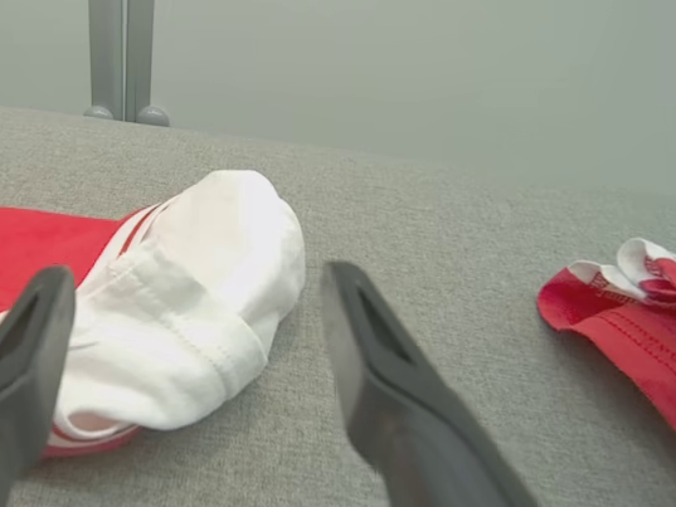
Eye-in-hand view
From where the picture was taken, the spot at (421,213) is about 36.2 centimetres away.
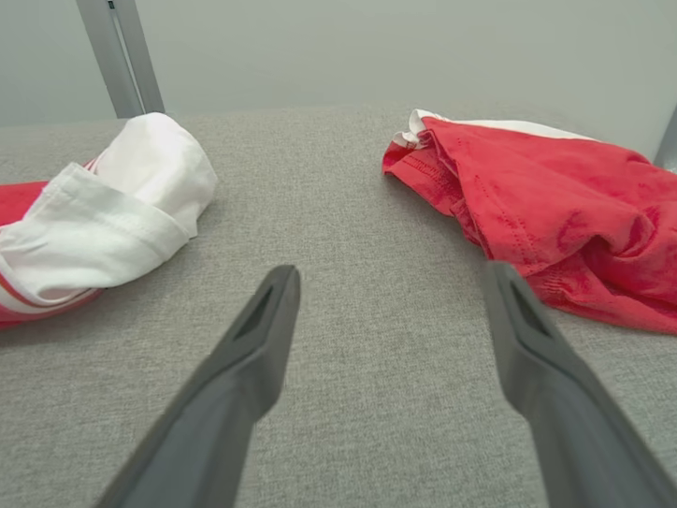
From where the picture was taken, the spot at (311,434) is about 18.3 centimetres away.
